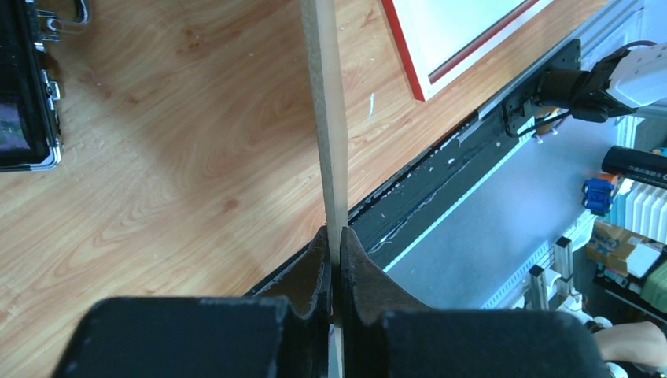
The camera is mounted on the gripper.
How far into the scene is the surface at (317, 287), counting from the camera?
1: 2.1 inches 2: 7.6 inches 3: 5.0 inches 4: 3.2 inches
4
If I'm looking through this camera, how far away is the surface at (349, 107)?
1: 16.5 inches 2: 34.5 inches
1
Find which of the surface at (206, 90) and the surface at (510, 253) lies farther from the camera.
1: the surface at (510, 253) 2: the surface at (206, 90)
1
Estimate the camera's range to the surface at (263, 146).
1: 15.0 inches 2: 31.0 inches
1
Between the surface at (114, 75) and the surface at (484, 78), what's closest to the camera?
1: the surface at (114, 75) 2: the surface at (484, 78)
1
